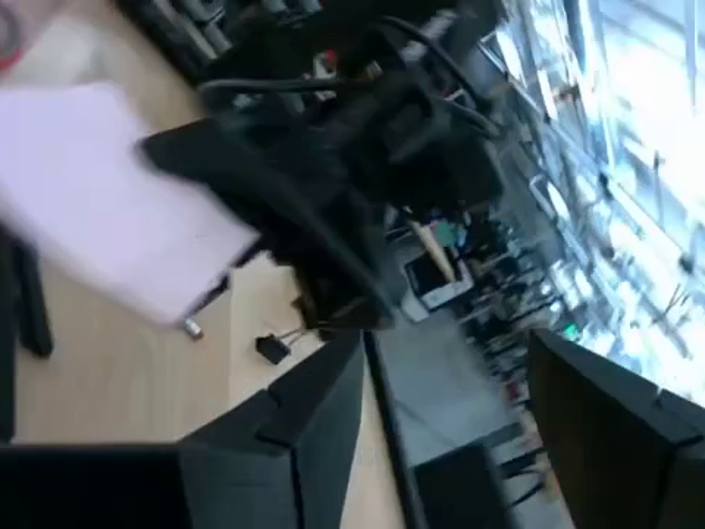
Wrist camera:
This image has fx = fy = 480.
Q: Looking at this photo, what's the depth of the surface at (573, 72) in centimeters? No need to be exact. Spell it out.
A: Four hundred forty-three centimetres
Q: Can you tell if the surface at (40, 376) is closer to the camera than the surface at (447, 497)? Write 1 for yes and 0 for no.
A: 1
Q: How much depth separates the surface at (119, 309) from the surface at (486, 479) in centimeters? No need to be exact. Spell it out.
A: Two hundred fourteen centimetres
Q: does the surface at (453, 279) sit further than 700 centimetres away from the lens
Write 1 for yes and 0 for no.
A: 0
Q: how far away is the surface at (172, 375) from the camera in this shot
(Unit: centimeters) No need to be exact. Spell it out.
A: Thirty-six centimetres
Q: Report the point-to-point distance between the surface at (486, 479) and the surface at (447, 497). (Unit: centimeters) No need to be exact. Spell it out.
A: Twenty-five centimetres
